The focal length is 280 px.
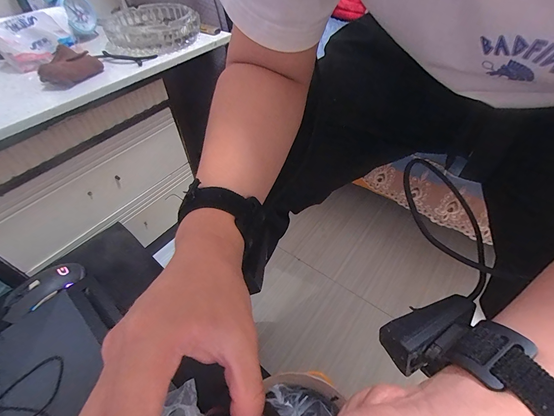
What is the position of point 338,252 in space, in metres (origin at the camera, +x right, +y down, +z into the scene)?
(0.181, 0.131, 0.834)

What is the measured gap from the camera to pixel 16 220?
19.32 inches

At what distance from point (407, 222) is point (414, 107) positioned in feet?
1.918

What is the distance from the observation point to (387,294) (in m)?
0.742

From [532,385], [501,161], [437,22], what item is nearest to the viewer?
[532,385]

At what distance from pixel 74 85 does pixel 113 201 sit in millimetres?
254

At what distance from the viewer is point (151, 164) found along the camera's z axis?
0.668m

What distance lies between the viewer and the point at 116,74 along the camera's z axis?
504mm

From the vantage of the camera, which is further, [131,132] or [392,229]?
[392,229]

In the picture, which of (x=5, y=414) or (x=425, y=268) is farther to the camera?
(x=425, y=268)

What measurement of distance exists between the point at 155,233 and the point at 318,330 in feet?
1.654

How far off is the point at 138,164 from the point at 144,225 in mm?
176

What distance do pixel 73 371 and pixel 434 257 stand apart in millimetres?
837

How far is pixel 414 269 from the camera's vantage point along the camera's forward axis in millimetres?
786

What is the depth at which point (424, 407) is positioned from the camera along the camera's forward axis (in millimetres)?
149

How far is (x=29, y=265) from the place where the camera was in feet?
1.770

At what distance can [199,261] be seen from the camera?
18.0 centimetres

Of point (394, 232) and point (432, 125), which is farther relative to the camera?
point (394, 232)

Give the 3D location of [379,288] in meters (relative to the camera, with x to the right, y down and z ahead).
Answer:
(0.271, 0.215, 0.754)

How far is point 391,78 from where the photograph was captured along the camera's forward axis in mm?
384

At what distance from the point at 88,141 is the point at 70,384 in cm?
40.1

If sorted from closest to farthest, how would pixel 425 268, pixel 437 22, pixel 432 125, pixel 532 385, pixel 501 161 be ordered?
pixel 532 385, pixel 437 22, pixel 501 161, pixel 432 125, pixel 425 268

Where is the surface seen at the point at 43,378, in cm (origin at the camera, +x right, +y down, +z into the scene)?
(-31.2, 22.8, 37.1)
